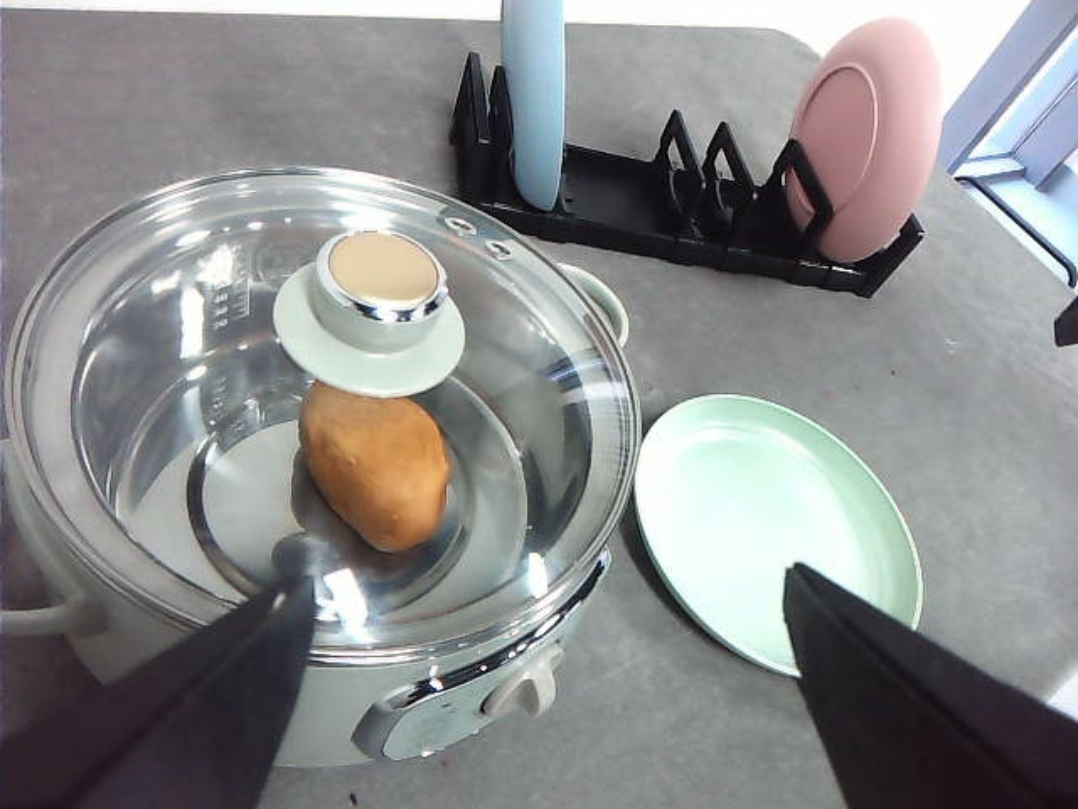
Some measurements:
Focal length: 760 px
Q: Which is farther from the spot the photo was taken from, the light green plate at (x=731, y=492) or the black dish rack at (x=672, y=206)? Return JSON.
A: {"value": "black dish rack"}
